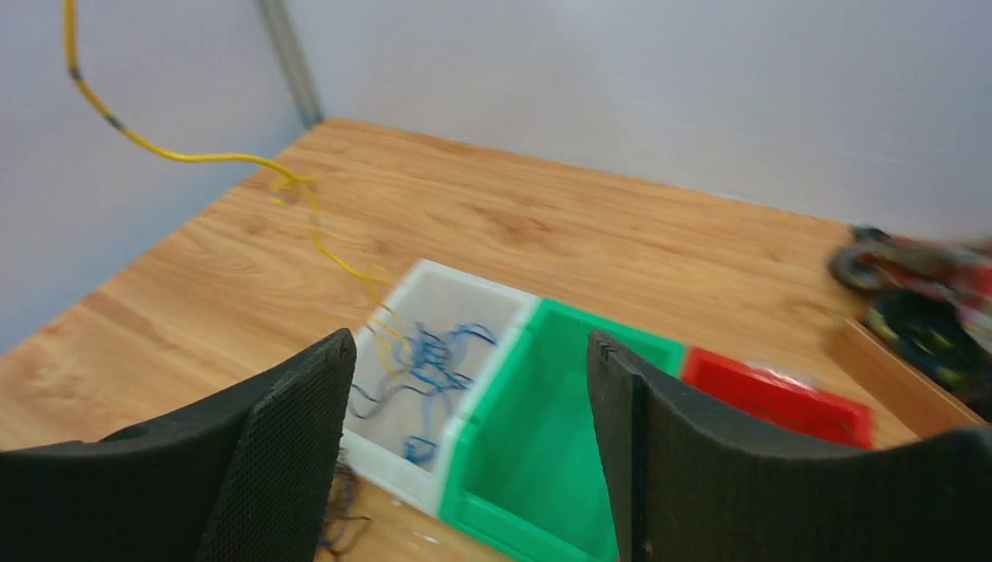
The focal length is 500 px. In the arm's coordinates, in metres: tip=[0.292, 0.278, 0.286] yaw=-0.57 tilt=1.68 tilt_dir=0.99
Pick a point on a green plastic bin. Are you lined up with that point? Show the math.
Green plastic bin: at (525, 498)
Spot straight below the gripper: below the image
Gap right in the image ≈ 0.008 m
Gap up in the image ≈ 0.067 m
Image right, in the arm's axes = (cos(yaw), sin(yaw)) = (cos(-0.57), sin(-0.57)) = (0.842, -0.540)
Image up, in the arm's axes = (-sin(yaw), cos(yaw)) = (0.540, 0.842)
Move = gap right × image right + gap up × image up = 0.008 × (0.842, -0.540) + 0.067 × (0.540, 0.842) = (0.043, 0.052) m
New position = tip + move = (0.292, 0.278) + (0.043, 0.052) = (0.335, 0.330) m
Distance to move = √(0.043² + 0.052²) = 0.067 m
Lined up (within 0.02 m)? 0.067 ≥ 0.02, so no
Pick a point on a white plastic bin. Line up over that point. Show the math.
White plastic bin: at (442, 297)
Spot straight below the gripper: below the image
Gap right in the image ≈ -0.059 m
Gap up in the image ≈ 0.235 m
Image right, in the arm's axes = (cos(yaw), sin(yaw)) = (cos(-0.57), sin(-0.57)) = (0.842, -0.540)
Image up, in the arm's axes = (-sin(yaw), cos(yaw)) = (0.540, 0.842)
Move = gap right × image right + gap up × image up = -0.059 × (0.842, -0.540) + 0.235 × (0.540, 0.842) = (0.077, 0.230) m
New position = tip + move = (0.292, 0.278) + (0.077, 0.230) = (0.369, 0.508) m
Distance to move = √(0.077² + 0.230²) = 0.243 m
Already lined up (within 0.02 m)? 0.243 ≥ 0.02, so no
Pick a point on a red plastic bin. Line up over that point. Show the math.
Red plastic bin: at (814, 412)
Spot straight below the gripper: below the image
Gap right in the image ≈ 0.211 m
Gap up in the image ≈ 0.090 m
Image right, in the arm's axes = (cos(yaw), sin(yaw)) = (cos(-0.57), sin(-0.57)) = (0.842, -0.540)
Image up, in the arm's axes = (-sin(yaw), cos(yaw)) = (0.540, 0.842)
Move = gap right × image right + gap up × image up = 0.211 × (0.842, -0.540) + 0.090 × (0.540, 0.842) = (0.226, -0.038) m
New position = tip + move = (0.292, 0.278) + (0.226, -0.038) = (0.518, 0.240) m
Distance to move = √(0.226² + (-0.038)²) = 0.229 m
Already lined up (within 0.02 m)? 0.229 ≥ 0.02, so no
